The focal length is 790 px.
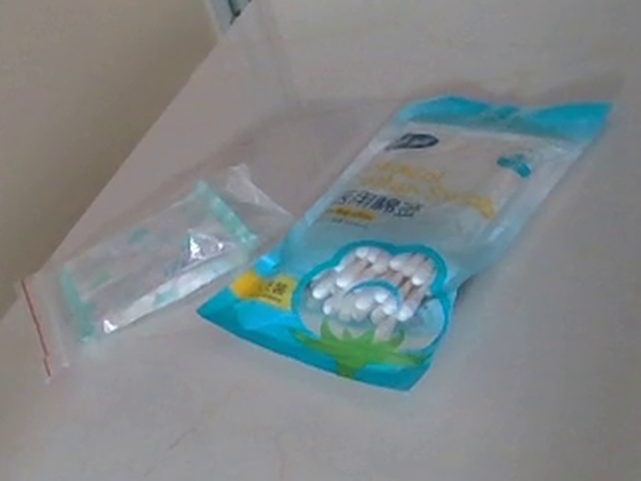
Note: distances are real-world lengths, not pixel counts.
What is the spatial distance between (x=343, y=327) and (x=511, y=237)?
7.6cm

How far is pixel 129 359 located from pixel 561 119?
21.3 cm

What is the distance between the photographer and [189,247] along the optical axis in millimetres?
350

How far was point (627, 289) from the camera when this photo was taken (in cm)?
28.5

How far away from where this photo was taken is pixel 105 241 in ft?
1.236

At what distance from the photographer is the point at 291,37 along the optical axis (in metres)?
0.513

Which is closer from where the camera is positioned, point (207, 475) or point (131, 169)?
point (207, 475)

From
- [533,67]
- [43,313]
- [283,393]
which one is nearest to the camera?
[283,393]

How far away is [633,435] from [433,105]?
0.662 feet

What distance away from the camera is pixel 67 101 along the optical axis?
0.466 m

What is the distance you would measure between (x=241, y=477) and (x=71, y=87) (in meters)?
0.300

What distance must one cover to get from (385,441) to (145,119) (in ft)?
1.140

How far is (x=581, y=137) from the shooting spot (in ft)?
1.147

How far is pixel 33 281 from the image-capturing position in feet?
1.217

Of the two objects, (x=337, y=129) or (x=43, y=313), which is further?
(x=337, y=129)

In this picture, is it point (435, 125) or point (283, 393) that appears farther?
point (435, 125)

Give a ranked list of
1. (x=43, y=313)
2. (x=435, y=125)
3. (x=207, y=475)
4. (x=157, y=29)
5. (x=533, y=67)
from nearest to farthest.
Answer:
1. (x=207, y=475)
2. (x=43, y=313)
3. (x=435, y=125)
4. (x=533, y=67)
5. (x=157, y=29)

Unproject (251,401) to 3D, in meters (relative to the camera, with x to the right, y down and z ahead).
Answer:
(-0.025, 0.059, 0.284)

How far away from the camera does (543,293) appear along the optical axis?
29.4cm

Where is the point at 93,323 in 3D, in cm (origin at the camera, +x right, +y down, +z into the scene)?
(-9.8, 3.6, 32.9)

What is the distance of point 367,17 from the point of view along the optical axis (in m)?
0.505

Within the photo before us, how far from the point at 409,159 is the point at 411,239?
0.060m

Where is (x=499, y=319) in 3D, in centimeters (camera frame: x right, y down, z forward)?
(6.2, 2.8, 28.8)
